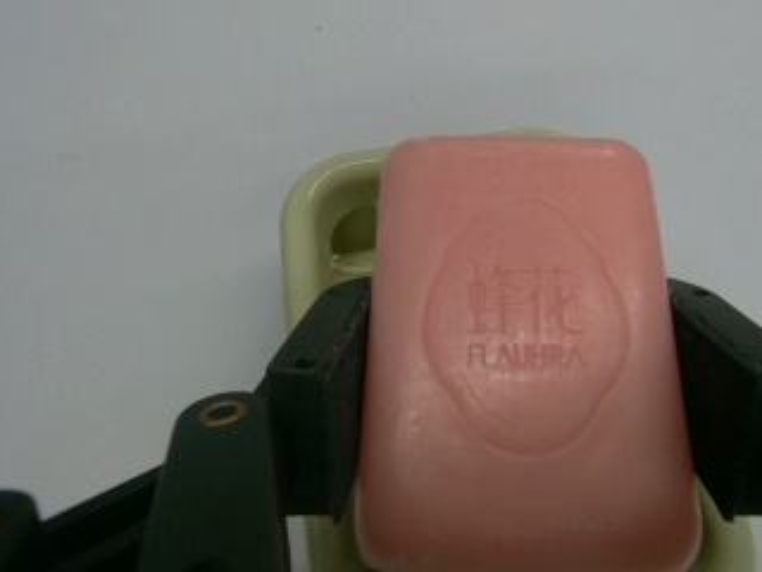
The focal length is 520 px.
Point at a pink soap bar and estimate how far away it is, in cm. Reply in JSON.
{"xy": [525, 463], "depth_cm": 7.4}
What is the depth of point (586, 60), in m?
0.199
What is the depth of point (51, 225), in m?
0.160
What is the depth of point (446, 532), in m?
0.072
